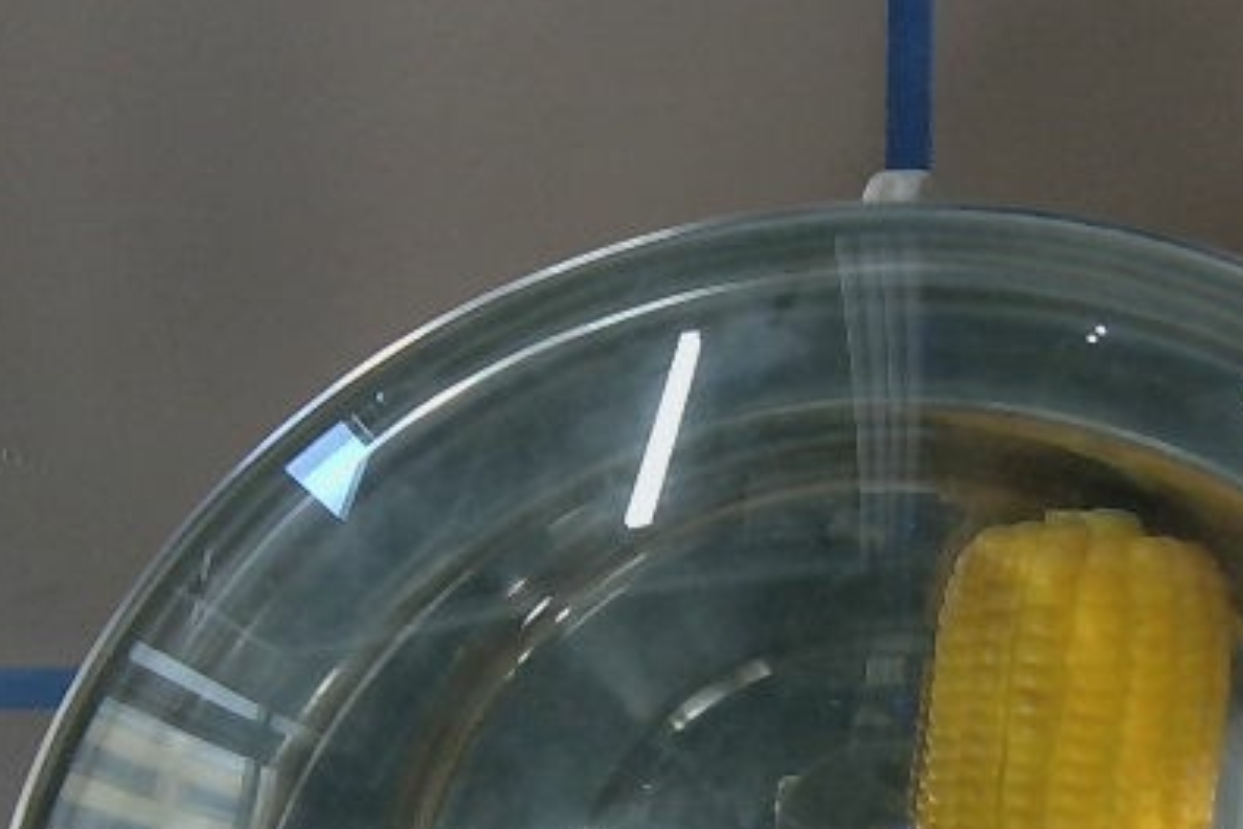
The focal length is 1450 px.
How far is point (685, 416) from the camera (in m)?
0.209
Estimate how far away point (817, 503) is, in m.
0.238
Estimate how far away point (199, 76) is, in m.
0.332
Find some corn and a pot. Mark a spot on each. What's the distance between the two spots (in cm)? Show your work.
Corn: pixel (1081, 664), depth ≈ 23.1 cm
Pot: pixel (494, 733), depth ≈ 24.9 cm
Gap across the image ≈ 9.8 cm
Depth gap = 24.9 - 23.1 = 1.8 cm
Total distance = √(gap across the image² + depth gap²) = √(9.8² + 1.8²) = 10.0 cm
